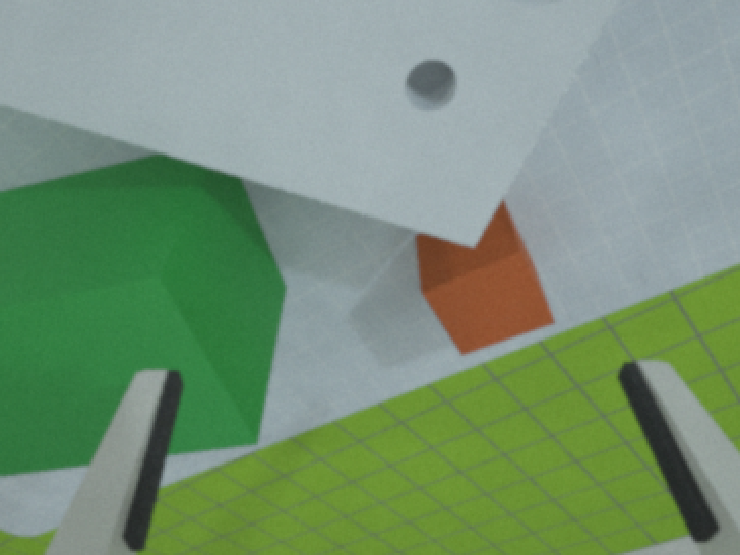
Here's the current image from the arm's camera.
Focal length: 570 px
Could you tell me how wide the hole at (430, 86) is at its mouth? 0.4 in.
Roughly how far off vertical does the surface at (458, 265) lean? 1 deg.
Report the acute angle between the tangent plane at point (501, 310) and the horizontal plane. 0 deg.
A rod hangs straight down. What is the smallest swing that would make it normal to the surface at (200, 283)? 90 deg.
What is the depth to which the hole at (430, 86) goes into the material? 0.4 in.
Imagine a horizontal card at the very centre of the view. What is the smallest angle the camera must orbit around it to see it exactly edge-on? 51 deg.
